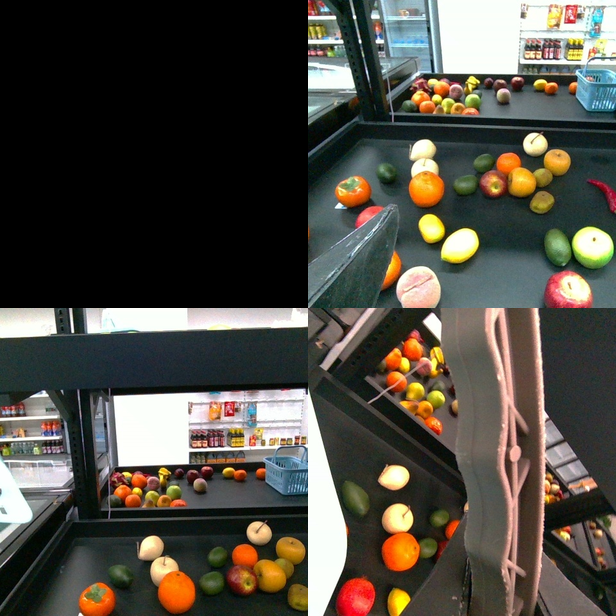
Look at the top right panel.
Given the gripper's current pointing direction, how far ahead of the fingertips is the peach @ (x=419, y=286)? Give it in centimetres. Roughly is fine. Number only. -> 20
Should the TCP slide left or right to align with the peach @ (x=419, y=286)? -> left
